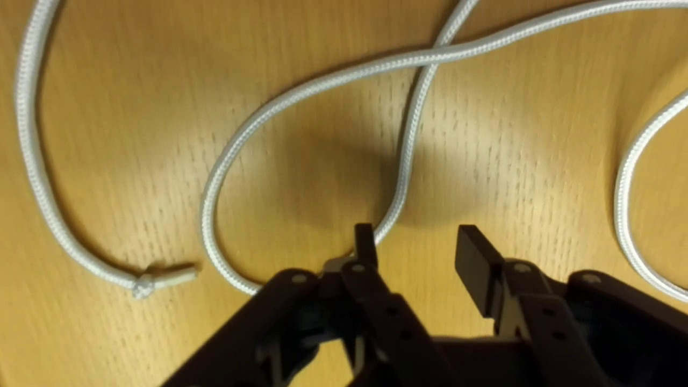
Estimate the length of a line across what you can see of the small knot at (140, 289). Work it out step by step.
True size ≈ 1.3 cm
Opposite edges: (133, 297), (152, 278)
Size in pixels = √((152 - 133)² + (297 - 278)²) = 27 px
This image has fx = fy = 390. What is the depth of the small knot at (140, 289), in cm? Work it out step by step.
Depth = focal length · true size / size in pixels = 390 · 1.3 / 27 = 18.8 cm
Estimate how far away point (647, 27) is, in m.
0.177
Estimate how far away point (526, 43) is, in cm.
17.4
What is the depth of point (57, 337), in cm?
20.3
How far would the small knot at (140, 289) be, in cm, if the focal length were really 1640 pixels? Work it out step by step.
Depth = focal length · true size / size in pixels = 1640 · 1.3 / 27 = 79.0 cm
